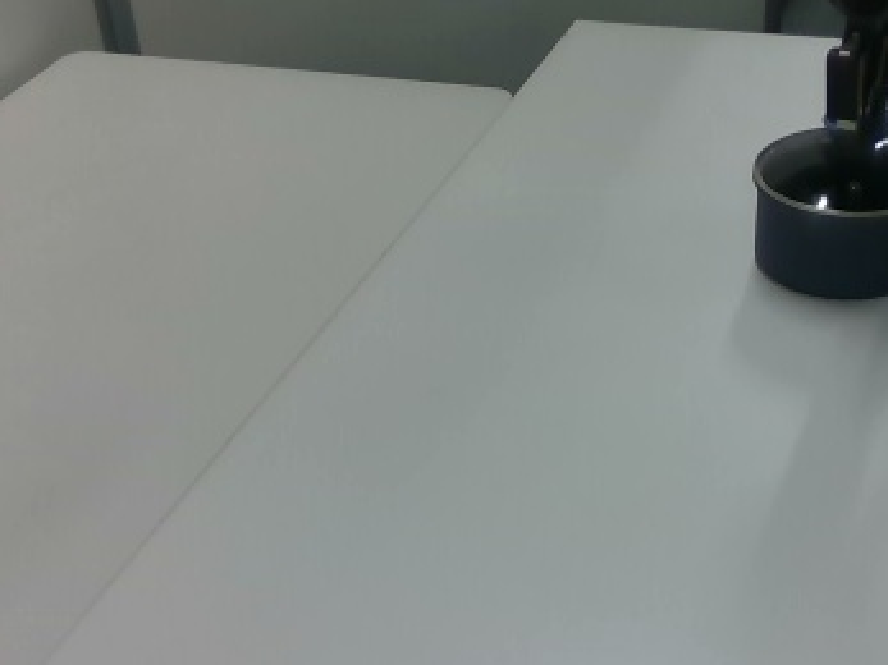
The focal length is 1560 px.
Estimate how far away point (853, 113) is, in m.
1.278
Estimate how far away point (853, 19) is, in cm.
125.7
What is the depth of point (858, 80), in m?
1.256
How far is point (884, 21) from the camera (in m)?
1.284
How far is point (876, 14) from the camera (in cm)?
124.8
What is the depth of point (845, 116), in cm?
128.5
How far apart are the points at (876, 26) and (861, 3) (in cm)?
3.0
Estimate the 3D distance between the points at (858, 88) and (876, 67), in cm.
3.6
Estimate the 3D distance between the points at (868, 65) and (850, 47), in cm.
3.1
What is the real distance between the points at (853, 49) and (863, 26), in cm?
2.0
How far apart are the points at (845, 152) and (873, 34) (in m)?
0.102
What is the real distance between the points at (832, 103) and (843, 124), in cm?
3.3
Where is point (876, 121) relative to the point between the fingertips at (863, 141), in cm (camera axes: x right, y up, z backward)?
1.5, 2.1, -1.4
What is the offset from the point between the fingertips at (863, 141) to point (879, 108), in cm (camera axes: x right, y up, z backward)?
1.5, 3.0, -0.6
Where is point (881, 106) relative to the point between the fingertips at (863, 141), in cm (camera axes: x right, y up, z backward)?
1.7, 3.2, -0.4
